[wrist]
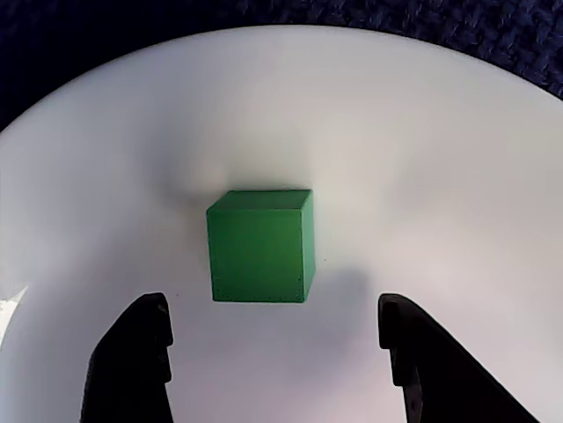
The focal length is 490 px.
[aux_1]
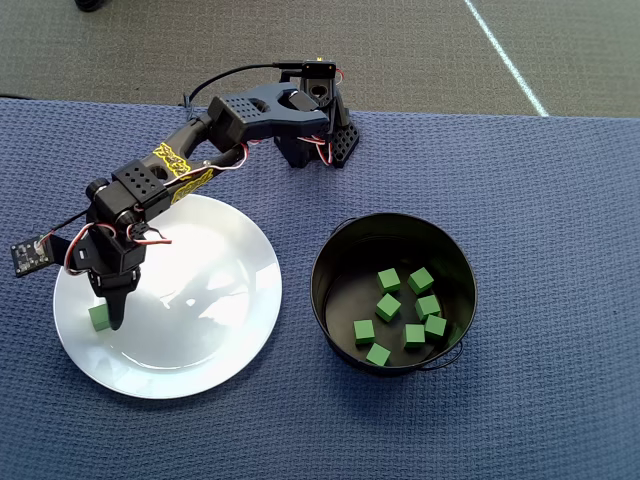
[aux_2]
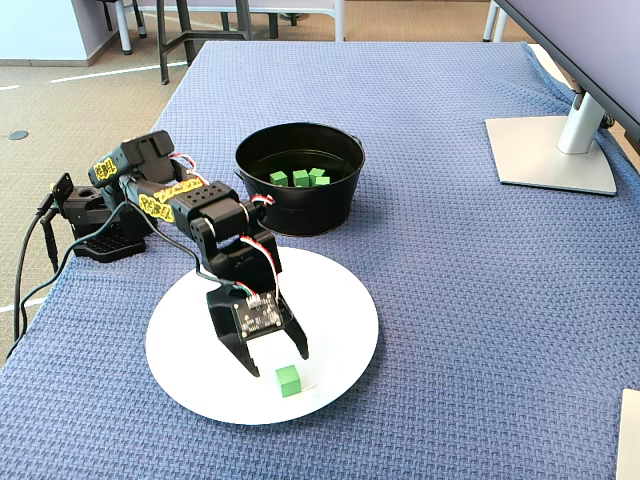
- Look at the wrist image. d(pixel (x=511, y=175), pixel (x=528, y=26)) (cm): 3.5
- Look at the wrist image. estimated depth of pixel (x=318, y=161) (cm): 10.0
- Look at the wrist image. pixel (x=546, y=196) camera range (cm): 10.0
